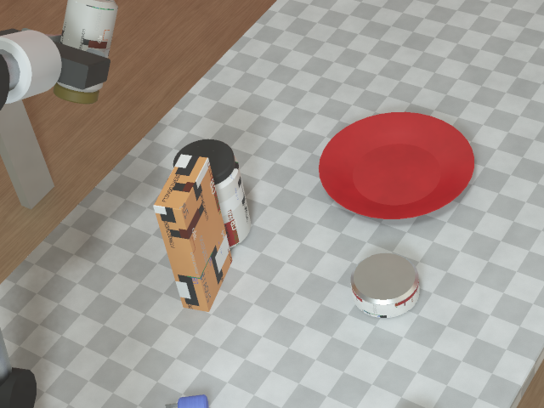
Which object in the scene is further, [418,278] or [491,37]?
[491,37]

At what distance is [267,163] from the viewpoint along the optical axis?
1.61m

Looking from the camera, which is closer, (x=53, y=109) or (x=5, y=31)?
(x=5, y=31)

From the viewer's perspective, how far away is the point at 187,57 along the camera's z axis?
128.61 inches

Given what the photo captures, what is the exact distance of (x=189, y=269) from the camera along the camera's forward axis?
1.37 meters

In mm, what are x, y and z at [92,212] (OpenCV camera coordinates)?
(-257, 12, 1584)

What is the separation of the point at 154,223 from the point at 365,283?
0.34m

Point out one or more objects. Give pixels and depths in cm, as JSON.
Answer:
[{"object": "box", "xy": [194, 232], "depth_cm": 133.8}]

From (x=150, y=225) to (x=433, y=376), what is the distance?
1.532ft

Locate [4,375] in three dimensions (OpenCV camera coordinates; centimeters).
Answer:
(-28.6, 18.4, 118.9)

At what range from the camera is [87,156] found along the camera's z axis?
9.883 feet

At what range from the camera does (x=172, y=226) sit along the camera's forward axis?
4.326 feet

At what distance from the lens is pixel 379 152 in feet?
5.20

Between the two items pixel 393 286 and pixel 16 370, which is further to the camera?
pixel 393 286

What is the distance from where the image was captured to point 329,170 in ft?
5.10

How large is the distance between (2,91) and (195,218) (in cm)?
31.4

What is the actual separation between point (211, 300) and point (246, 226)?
0.410 feet

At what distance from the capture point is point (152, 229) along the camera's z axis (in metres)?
1.54
